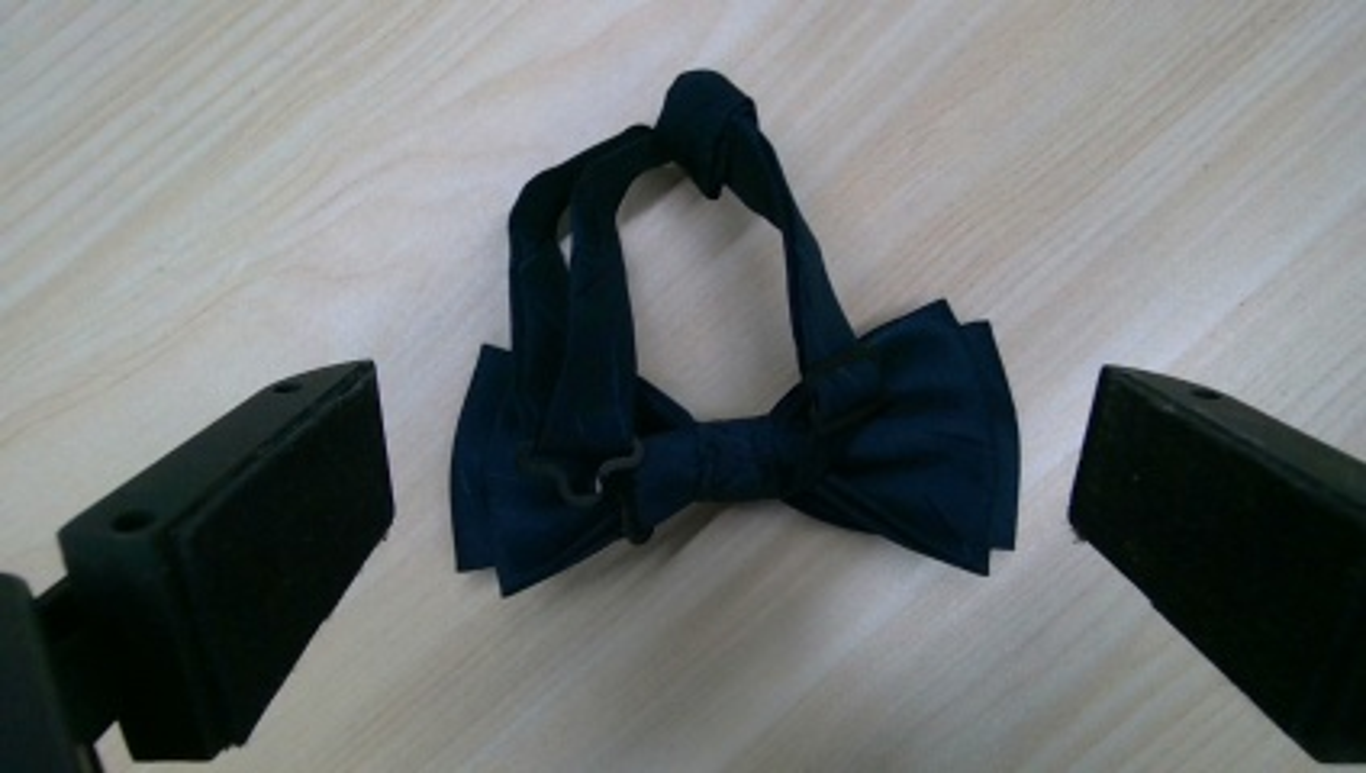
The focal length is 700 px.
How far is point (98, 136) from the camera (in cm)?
16.9
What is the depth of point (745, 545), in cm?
15.2
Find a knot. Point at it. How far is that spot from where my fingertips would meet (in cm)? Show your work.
Where the fingertips would meet: pixel (745, 399), depth ≈ 11.2 cm
Knot: pixel (703, 101), depth ≈ 13.6 cm
Ahead = object depth - fingertip depth = 13.6 - 11.2 = 2.4 cm
Right of the fingertips ≈ -0.6 cm
Down from the fingertips ≈ -5.8 cm
Straight-line distance = √(ahead² + right² + down²) = √(2.4² + (-0.6)² + (-5.8)²) = 6.3 cm
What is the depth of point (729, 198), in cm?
16.0
